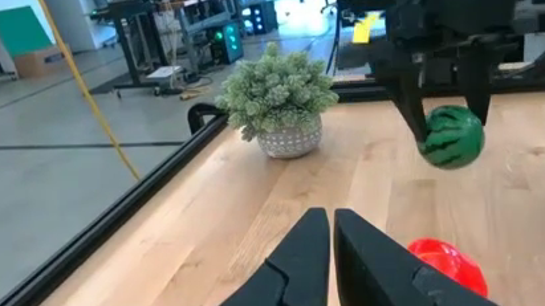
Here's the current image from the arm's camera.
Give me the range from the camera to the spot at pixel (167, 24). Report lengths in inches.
181.2 in
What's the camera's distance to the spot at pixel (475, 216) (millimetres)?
404 mm
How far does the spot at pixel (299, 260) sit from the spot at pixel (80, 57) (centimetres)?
644.6 cm
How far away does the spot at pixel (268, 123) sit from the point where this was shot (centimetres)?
53.9 cm
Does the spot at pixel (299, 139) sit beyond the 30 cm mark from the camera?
Yes
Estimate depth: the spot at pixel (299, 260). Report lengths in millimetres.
76 mm
